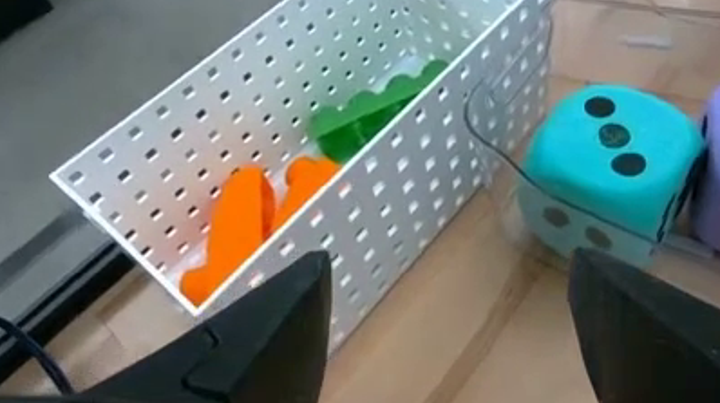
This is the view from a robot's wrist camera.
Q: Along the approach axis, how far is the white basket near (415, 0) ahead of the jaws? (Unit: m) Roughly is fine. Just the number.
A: 0.38
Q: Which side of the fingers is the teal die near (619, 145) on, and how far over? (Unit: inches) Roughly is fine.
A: 4 to the right
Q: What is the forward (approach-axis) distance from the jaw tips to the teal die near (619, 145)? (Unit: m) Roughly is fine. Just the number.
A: 0.20
